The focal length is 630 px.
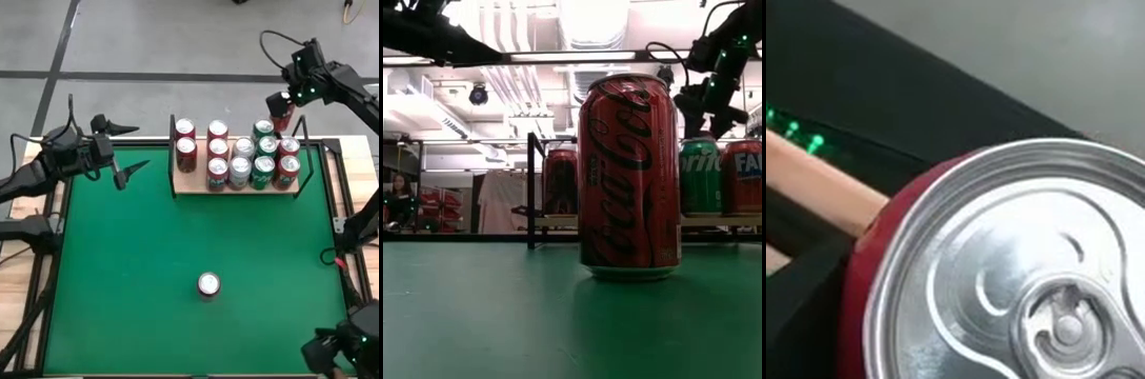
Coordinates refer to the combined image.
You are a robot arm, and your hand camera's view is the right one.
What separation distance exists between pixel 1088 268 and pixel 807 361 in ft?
0.125

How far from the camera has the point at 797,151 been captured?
12.73 inches

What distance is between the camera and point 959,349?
0.078 m

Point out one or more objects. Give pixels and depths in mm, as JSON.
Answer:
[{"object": "red can", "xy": [1047, 333], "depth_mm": 80}]

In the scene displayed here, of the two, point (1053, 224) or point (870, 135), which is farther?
point (870, 135)

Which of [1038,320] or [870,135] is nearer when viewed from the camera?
[1038,320]

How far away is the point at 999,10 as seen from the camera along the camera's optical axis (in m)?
1.251

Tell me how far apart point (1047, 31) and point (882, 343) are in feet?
4.012

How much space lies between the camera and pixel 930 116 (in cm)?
70.9

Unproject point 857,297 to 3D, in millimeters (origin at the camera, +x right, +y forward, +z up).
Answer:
(-13, 84, -14)

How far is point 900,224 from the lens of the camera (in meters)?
0.085

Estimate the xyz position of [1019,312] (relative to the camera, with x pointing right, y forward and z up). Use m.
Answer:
(0.008, 0.080, -0.016)

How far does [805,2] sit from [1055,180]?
2.390ft

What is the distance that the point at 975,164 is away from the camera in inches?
3.45

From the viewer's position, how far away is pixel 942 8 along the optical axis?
1.257 m

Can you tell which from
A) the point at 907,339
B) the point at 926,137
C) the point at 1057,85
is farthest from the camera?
the point at 1057,85

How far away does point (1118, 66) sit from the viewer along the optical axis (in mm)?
1218
